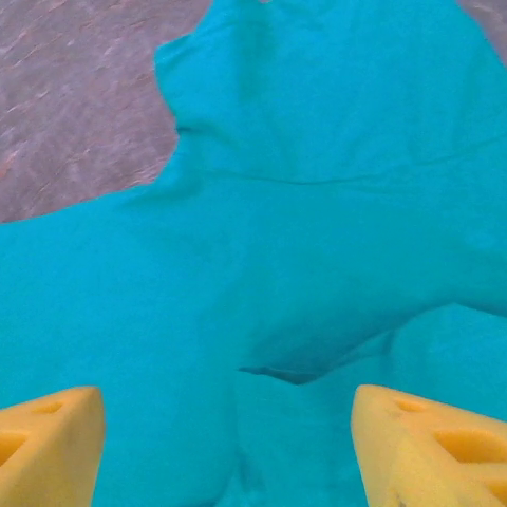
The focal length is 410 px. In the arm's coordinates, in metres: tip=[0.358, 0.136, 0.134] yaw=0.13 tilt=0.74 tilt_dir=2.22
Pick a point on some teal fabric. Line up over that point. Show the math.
Teal fabric: at (344, 227)
Going straight down, the gripper lands at: (327, 362)
Gap right in the picture: about 0.012 m
Gap up in the picture: about 0.065 m
Picture right, in the arm's axes = (cos(yaw), sin(yaw)) = (cos(0.13), sin(0.13)) = (0.992, 0.130)
Picture up, in the arm's axes = (-sin(yaw), cos(yaw)) = (-0.130, 0.992)
Move = gap right * picture right + gap up * picture up = 0.012 * (0.992, 0.130) + 0.065 * (-0.130, 0.992) = (0.003, 0.066) m
Target = tip + move = (0.358, 0.136) + (0.003, 0.066) = (0.361, 0.202) m
Distance to move = sqrt(0.003^2 + 0.066^2) = 0.066 m
Already lined up (within 0.02 m)? 0.066 >= 0.02, so no
